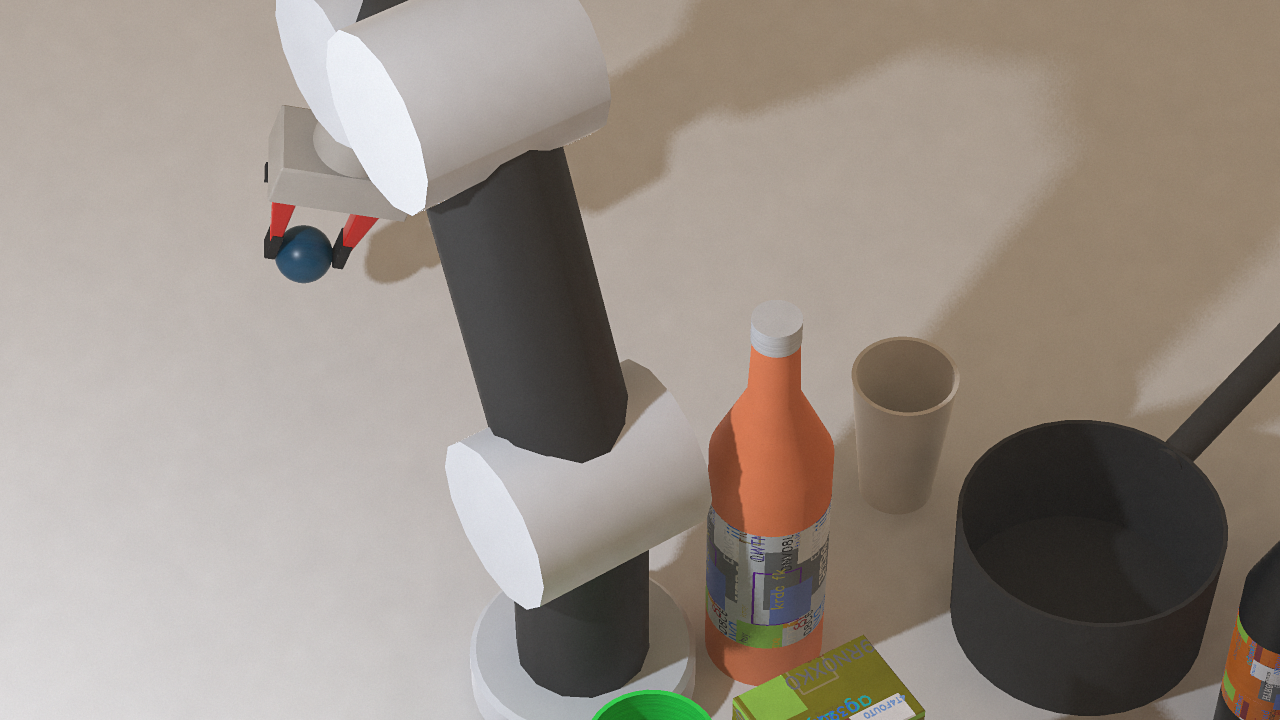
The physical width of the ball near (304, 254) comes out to 0.04 metres.
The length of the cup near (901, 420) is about 0.12 metres.
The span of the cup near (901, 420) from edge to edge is 0.06 metres.
